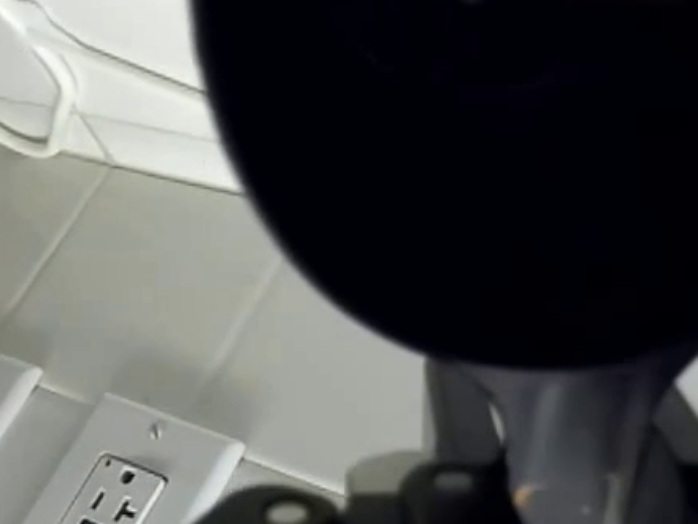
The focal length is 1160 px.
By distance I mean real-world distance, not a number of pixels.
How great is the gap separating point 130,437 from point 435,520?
1.237ft

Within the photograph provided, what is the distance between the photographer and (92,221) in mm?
555

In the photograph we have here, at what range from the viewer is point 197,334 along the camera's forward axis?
19.56 inches

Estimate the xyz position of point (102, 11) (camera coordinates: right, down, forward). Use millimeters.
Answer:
(-94, -95, 443)

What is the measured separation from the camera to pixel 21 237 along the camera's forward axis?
569 millimetres

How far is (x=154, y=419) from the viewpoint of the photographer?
0.48 m

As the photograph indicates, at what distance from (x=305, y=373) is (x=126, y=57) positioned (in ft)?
0.48

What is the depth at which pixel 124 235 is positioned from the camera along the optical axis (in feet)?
1.78

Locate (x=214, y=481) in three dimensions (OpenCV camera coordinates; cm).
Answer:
(-5.3, 8.7, 45.6)

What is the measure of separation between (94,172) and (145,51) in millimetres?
132

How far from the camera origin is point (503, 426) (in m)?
0.14

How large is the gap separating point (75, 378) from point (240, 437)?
3.59 inches

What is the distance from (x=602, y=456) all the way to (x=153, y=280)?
0.40 m

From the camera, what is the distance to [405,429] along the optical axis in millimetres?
441

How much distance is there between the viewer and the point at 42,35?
482 mm

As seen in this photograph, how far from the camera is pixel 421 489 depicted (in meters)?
0.13

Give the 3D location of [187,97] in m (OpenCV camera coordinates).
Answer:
(-0.065, -0.066, 0.466)
